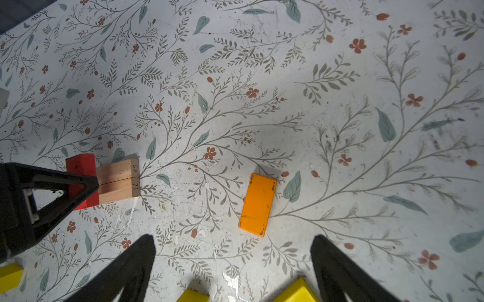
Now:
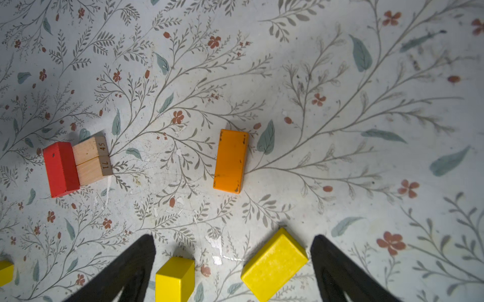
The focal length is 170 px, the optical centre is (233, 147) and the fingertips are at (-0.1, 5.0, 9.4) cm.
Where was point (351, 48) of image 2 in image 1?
[376, 119]
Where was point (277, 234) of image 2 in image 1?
[297, 284]
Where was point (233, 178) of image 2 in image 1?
[259, 222]
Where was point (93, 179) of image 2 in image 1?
[121, 198]
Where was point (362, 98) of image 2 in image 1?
[385, 165]
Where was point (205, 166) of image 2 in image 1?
[231, 204]
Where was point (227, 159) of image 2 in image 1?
[255, 202]
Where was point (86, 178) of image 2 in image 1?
[115, 196]
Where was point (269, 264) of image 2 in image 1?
out of view
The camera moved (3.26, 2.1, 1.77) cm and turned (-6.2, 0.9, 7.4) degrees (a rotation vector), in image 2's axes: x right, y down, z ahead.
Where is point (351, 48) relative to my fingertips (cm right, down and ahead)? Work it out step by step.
Same point in image 1: (376, 119)
Lens distortion: small, but non-square pixels can throw off triangulation
Depth ~ 15.7 cm
Right of the camera ~ 10.9 cm
Down from the camera ~ -8.6 cm
Offset = (right, down, depth) - fingertips = (10.9, -8.6, 15.7) - (-0.1, 5.0, 9.4) = (11.0, -13.6, 6.3) cm
Is that point where the fingertips would close? no
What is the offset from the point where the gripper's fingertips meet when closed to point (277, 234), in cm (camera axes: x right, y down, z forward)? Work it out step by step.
Same point in image 1: (297, 284)
Lens distortion: small
Corrected for the turn = (297, 284) rotated by (6.2, -0.9, -7.4) degrees = (304, 247)
Parallax in x = 304 - 277 = 27 px
Pixels from centre = 304 - 233 = 71 px
Depth = (focal length * move right - pixels from centre * move ahead) / parallax = (170 * 3.26 - 71 * 1.77) / 27 = (554.2 - 125.67) / 27 = 428.53 / 27 = 15.9 cm
Right of the camera ~ 4.2 cm
Down from the camera ~ 7.7 cm
Offset = (right, down, depth) - fingertips = (4.2, 7.7, 15.9) - (-0.1, 5.0, 9.4) = (4.3, 2.7, 6.5) cm
Is that point where the fingertips would close? no
